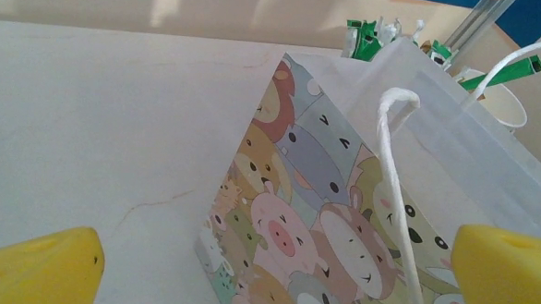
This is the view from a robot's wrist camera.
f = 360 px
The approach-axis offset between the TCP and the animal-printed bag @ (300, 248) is 10 cm.
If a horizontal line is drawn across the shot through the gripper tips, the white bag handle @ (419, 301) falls below it.
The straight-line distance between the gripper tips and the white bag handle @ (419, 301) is 10 cm.
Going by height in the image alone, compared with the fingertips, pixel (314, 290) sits lower.
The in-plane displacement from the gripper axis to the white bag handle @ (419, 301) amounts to 6 cm to the right and 7 cm down.
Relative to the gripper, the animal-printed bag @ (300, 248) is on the right.
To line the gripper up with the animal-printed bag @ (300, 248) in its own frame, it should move 2 cm to the right and 11 cm down.
